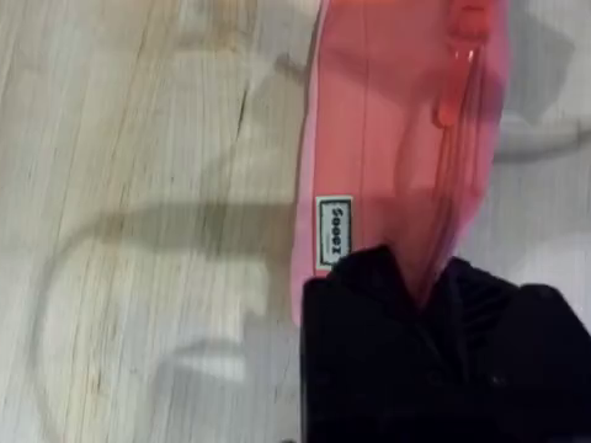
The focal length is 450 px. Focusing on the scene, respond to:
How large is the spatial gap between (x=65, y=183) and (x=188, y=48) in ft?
0.354

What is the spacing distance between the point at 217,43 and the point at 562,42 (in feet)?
0.719

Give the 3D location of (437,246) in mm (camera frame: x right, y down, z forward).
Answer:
(59, 10, 186)

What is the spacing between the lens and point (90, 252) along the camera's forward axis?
255 millimetres

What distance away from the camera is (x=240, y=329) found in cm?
25.6

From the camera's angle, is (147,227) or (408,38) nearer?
(408,38)

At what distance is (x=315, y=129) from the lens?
230mm

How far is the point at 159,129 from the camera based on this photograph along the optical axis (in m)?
0.265

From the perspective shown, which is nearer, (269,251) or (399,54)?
(399,54)

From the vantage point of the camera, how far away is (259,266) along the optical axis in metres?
0.261

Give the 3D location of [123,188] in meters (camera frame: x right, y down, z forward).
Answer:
(-0.100, -0.019, 0.260)

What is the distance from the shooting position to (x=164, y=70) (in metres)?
0.269

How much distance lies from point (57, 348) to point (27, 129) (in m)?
0.127

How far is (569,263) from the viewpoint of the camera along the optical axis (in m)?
0.274

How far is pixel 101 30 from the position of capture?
10.59 inches

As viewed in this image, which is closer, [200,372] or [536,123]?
[200,372]

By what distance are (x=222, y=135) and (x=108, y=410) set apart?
0.551 feet

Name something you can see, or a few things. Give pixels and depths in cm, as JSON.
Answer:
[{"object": "small white label", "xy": [335, 231], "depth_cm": 22.3}]
